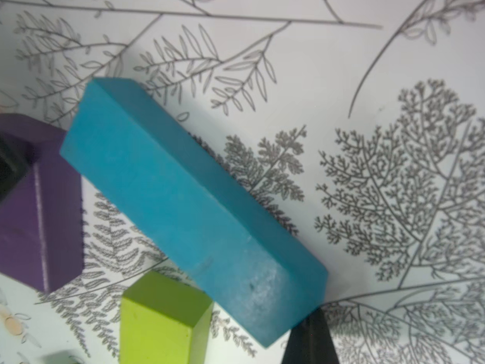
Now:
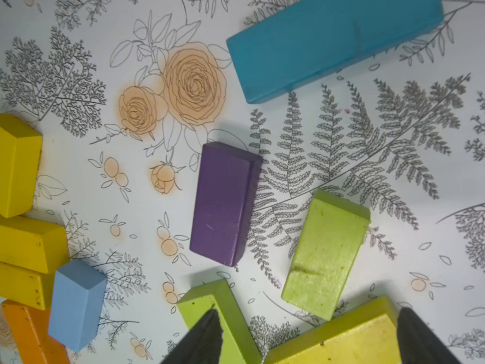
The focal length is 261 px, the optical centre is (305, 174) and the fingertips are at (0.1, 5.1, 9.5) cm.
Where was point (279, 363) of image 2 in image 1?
out of view
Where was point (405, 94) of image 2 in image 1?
[228, 153]
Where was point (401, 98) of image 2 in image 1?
[224, 159]
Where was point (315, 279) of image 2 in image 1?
out of view
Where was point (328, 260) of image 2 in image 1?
out of view
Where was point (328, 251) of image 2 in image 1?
[154, 360]
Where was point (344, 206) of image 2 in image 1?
[162, 308]
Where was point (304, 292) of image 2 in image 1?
out of view
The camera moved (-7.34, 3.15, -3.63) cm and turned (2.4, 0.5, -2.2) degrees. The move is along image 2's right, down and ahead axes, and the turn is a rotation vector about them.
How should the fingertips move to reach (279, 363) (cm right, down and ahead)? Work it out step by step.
In image 1: out of view, so can't triangulate
Estimated depth: about 15.8 cm
Right of the camera: about -1.6 cm
Down from the camera: about 10.7 cm
Offset = (right, down, depth) - fingertips = (-1.6, 10.7, 15.8) - (0.1, 5.1, 9.5) = (-1.7, 5.6, 6.3) cm
Would the fingertips close on that exact spot? no
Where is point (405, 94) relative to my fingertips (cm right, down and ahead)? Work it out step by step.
In image 1: (228, 153)
Lens distortion: small
Corrected for the turn = (228, 153) rotated by (-2.4, -0.5, 2.2) degrees = (226, 161)
Disparity in x = 226 - 405 = -179 px
Pixels from centre = 226 - 305 = -79 px
Depth = (focal length * move right - pixels from centre * move ahead) / disparity = (261 * (-7.34) - (-79) * (-3.63)) / (-179) = (-1915.74 - 286.77) / (-179) = -2202.51 / (-179) = 12.3 cm
Right of the camera: about 4.7 cm
Down from the camera: about -3.5 cm
Offset = (right, down, depth) - fingertips = (4.7, -3.5, 12.3) - (0.1, 5.1, 9.5) = (4.6, -8.6, 2.8) cm
Would the fingertips close on that exact spot? no
